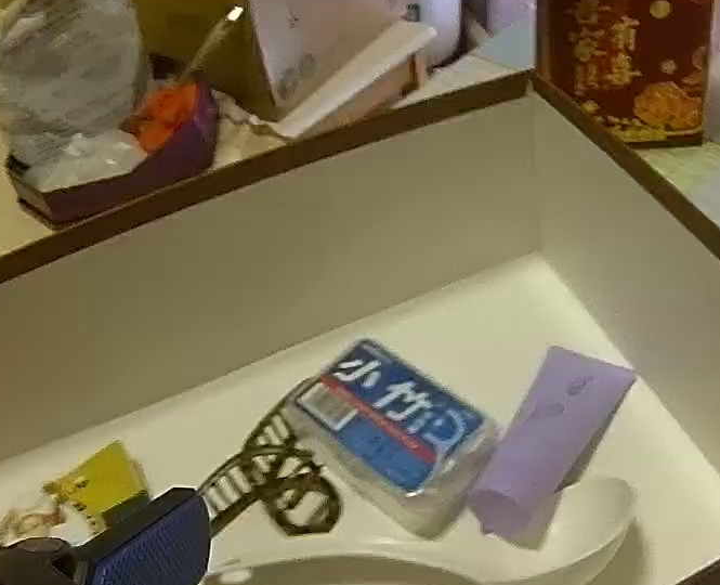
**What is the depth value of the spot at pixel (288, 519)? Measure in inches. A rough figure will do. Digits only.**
14

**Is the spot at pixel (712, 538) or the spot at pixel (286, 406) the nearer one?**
spot at pixel (712, 538)

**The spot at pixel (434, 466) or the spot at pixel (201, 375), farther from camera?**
spot at pixel (201, 375)

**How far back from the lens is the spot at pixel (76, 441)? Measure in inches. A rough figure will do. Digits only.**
16

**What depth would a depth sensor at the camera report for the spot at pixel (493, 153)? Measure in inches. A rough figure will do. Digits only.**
15

